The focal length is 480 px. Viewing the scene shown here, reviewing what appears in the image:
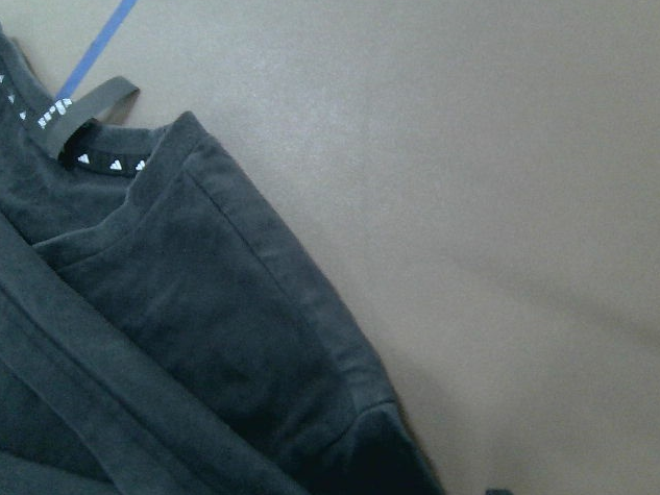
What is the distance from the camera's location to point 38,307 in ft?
0.69

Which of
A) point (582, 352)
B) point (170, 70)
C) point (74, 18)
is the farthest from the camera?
point (74, 18)

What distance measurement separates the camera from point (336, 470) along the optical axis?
0.524 ft

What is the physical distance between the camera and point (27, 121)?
0.843ft

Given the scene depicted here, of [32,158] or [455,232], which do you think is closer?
[455,232]

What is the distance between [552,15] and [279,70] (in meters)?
0.11

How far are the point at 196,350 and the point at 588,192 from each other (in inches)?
6.09

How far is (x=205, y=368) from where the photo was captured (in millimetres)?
189

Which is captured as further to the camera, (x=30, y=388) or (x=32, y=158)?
(x=32, y=158)

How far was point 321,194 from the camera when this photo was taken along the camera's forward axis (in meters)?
0.19

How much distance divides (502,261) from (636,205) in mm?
45

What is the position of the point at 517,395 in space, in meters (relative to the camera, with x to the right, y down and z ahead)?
(0.060, 0.047, 0.153)

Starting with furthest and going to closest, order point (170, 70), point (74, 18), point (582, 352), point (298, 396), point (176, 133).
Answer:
1. point (74, 18)
2. point (170, 70)
3. point (176, 133)
4. point (298, 396)
5. point (582, 352)

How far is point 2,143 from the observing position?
0.26 metres

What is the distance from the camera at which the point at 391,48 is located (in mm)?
201

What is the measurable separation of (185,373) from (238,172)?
0.08 metres

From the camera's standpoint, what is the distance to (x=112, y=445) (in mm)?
186

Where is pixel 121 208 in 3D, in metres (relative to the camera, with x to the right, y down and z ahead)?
(-0.094, -0.017, 0.218)

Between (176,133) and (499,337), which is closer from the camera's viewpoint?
(499,337)

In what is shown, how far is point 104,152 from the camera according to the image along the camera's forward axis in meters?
0.23

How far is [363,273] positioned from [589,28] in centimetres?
12.2

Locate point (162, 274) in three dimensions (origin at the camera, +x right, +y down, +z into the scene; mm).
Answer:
(-71, 11, 205)

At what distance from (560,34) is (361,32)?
79 mm
